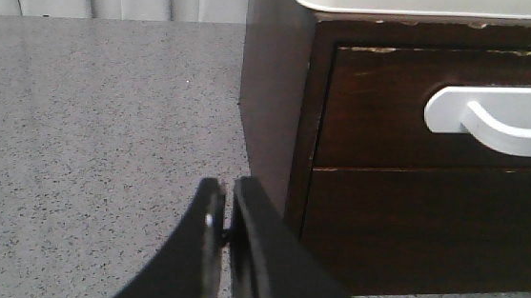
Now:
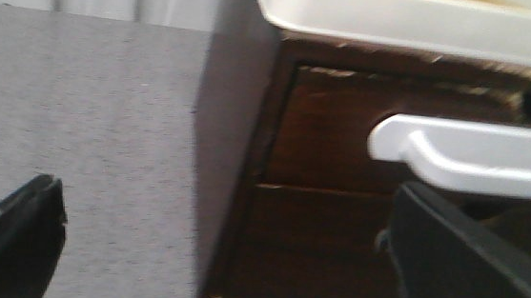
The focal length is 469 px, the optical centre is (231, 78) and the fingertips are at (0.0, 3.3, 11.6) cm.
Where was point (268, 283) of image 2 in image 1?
[339, 265]
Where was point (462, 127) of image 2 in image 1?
[522, 93]
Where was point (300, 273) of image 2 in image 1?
[370, 254]
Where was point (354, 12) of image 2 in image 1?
out of view
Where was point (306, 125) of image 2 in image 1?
[354, 105]
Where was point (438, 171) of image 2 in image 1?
[506, 139]
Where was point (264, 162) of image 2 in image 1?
[314, 146]
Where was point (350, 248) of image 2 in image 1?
[419, 224]
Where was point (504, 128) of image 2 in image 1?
out of view
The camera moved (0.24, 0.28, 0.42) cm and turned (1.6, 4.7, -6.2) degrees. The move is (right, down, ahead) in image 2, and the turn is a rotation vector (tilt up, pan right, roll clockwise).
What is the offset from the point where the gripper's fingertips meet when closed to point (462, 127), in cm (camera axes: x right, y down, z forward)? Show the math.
Match in image 1: (522, 93)
Lens distortion: small
Corrected for the turn = (522, 93) rotated by (-1.6, -4.7, 6.2) degrees = (468, 133)
Shift in x = 468 − 462 = 6 px, too small to triangulate
Estimated depth ≈ 27.5 cm
Right of the camera ≈ 13.4 cm
Down from the camera ≈ 2.8 cm
From the fingertips = (right, down, depth) − fingertips = (13.4, 2.8, 27.5) − (0.0, 3.3, 11.6) = (13.4, -0.5, 15.9) cm
Would the fingertips close on that exact spot? no
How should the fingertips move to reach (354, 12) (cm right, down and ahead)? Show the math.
Match in image 1: out of view, so can't triangulate
Estimated depth ≈ 24.7 cm
Right of the camera = (x − centre x) × depth / focal length = (354 − 231) × 24.7 / 469 = 6.5 cm
Down from the camera = (y − centre y) × depth / focal length = (12 − 78) × 24.7 / 469 = -3.5 cm
From the fingertips = (right, down, depth) − fingertips = (6.5, -3.5, 24.7) − (0.0, 3.3, 11.6) = (6.5, -6.8, 13.1) cm
Would the fingertips close on that exact spot? no
